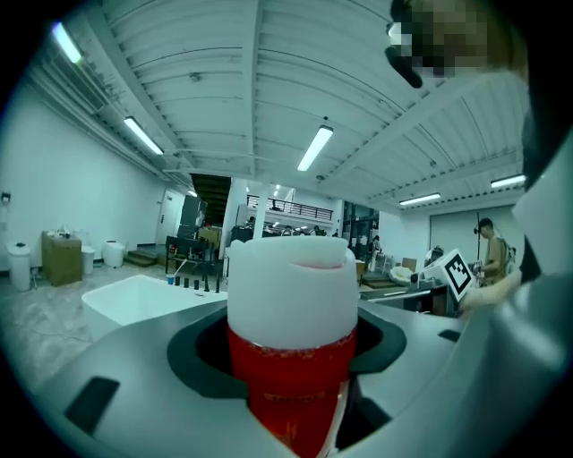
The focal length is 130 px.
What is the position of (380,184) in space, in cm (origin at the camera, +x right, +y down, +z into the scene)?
(246.0, -124.0, 314.4)

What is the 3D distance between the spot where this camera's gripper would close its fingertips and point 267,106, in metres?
2.269

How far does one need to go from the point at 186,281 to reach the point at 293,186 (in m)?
3.345

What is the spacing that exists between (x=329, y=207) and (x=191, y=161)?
19.615 ft

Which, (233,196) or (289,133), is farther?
(233,196)

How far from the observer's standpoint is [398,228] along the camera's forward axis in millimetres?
4579

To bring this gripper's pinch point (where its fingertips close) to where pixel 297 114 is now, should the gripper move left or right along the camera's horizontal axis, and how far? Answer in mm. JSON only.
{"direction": "right", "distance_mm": 121}

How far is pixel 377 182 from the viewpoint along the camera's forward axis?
3049 mm

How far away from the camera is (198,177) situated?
141.39 inches

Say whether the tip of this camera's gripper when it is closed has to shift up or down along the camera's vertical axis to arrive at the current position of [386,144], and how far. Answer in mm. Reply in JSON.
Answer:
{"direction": "up", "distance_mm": 1349}

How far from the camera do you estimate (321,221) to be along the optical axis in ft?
21.248

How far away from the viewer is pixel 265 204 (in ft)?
11.361

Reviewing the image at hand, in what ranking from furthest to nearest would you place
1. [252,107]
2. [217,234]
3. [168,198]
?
[168,198], [217,234], [252,107]

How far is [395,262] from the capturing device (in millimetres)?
4461

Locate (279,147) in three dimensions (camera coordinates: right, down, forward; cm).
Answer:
(-17.4, -164.7, 241.5)

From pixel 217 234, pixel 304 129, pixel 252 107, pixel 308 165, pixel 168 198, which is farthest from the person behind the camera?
pixel 168 198

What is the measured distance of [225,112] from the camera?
1.575 m

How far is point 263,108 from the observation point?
60.14 inches

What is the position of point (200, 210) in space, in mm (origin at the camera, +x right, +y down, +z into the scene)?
(-2520, -576, 3484)

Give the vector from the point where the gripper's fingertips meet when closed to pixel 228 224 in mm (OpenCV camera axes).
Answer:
(-1702, -213, 3538)

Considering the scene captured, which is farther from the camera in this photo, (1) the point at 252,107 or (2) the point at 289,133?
(2) the point at 289,133

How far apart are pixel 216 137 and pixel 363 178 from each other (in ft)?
11.370

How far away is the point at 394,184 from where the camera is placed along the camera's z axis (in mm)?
2946

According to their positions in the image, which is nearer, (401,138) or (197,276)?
(401,138)

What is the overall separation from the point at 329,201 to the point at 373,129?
16.721ft

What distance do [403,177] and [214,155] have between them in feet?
14.881

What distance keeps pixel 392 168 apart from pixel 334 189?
176.9 centimetres
